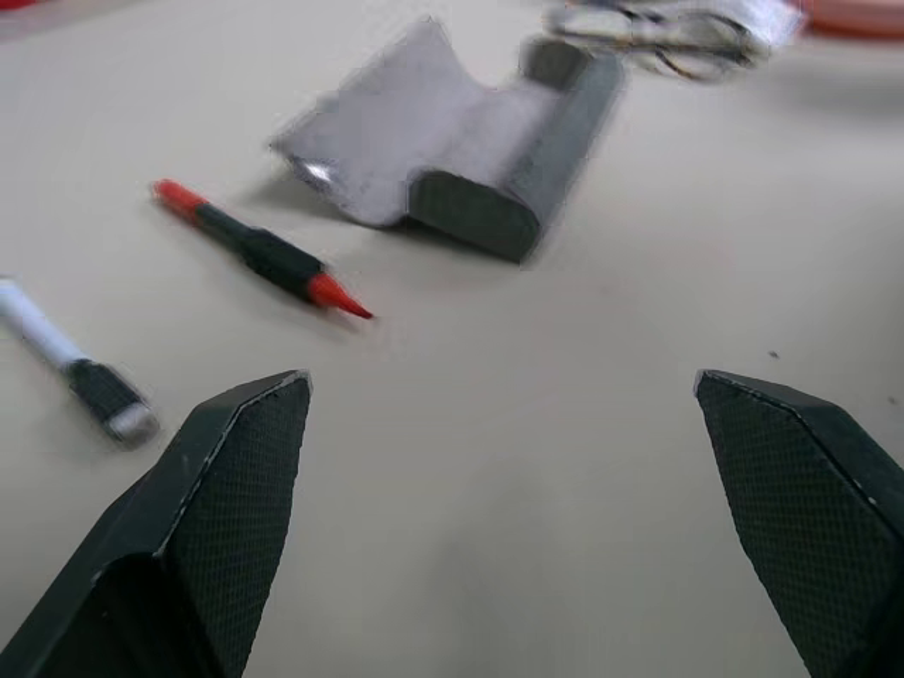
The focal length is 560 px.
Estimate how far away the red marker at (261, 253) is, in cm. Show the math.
Real size ≈ 1.6 cm
Opposite edges: (253, 269), (272, 234)
Size in the image = √((272 − 253)² + (269 − 234)²) = 40 px
Distance = focal length × real size / size in the image = 560 × 1.6 / 40 = 22.4 cm
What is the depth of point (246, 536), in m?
0.072
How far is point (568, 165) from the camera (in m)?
0.237
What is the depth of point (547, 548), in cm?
13.1
